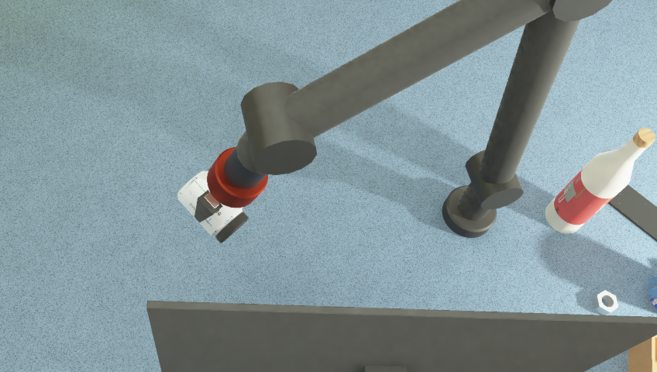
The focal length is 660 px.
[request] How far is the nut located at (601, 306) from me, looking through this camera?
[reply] around 124 centimeters
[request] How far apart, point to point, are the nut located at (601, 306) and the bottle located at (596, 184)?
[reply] around 24 centimeters
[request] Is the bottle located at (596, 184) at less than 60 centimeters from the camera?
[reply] no
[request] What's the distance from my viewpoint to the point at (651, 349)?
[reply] around 115 centimeters
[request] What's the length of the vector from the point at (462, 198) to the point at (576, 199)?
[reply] around 21 centimeters
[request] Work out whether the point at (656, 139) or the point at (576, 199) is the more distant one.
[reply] the point at (656, 139)
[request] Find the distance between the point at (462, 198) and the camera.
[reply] around 125 centimeters
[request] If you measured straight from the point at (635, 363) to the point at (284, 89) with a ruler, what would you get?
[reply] around 85 centimeters
